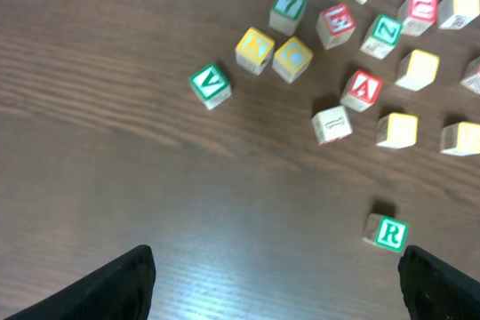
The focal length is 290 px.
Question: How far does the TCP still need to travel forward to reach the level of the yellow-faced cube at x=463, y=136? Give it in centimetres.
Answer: 21.3 cm

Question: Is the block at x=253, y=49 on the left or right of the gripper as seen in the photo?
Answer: Left

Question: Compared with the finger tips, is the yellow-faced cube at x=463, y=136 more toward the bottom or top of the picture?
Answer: Top

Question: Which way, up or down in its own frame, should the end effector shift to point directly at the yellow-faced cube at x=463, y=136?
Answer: Down

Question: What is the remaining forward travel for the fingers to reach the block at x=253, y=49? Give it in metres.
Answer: 0.243 m

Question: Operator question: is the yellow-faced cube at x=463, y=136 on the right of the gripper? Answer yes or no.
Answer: Yes

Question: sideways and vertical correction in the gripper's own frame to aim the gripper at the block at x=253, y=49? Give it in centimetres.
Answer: 2.1 cm to the left; 4.5 cm up

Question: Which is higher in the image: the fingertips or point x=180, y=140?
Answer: Point x=180, y=140

